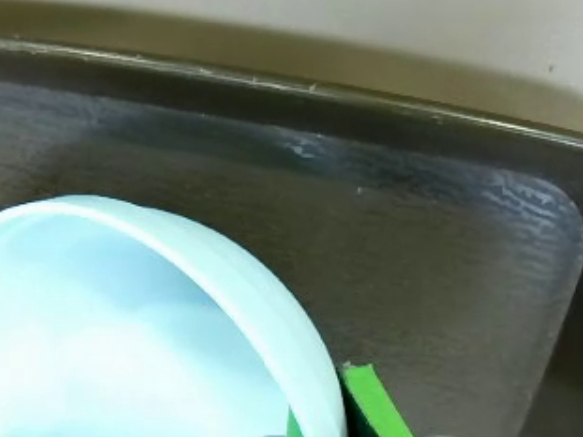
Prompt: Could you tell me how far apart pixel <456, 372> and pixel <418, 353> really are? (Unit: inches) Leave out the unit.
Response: 0.5

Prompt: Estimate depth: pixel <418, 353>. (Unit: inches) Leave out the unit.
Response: 7.4

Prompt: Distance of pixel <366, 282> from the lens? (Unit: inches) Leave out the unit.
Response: 7.2

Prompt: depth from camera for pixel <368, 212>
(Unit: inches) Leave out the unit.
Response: 6.9

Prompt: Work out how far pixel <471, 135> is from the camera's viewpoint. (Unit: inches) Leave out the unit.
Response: 5.7

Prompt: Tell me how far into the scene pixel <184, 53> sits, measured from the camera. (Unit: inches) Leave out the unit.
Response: 6.6

